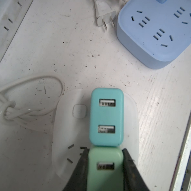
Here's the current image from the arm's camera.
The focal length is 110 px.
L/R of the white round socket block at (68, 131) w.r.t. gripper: left
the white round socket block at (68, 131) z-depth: 4.9 inches
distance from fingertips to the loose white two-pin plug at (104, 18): 6.8 inches
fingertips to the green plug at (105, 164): 0.7 inches
